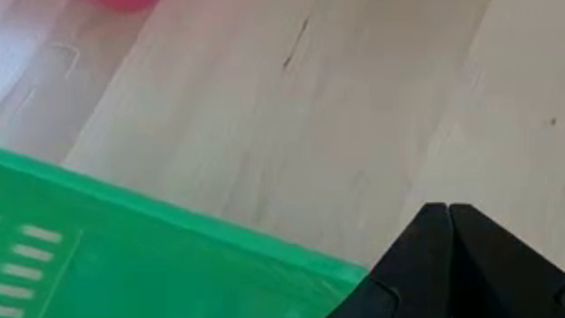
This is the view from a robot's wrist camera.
### Distance from the surface at (11, 190) to the surface at (395, 230)? Give it in millimeters.
Approximately 124 mm.

### What's the z-distance of the surface at (375, 158) from the camera? Give it in millimeters.
Approximately 201 mm.

### Compute the norm of the vector from the surface at (375, 158) to the surface at (113, 94). Give it in millimeters.
Approximately 117 mm.

### Roughly how much farther back than the surface at (386, 275) is the surface at (395, 230)? Give it in millimeters.
Approximately 117 mm.

### Nearer to camera: the surface at (11, 190), or the surface at (67, 91)?
The surface at (11, 190).

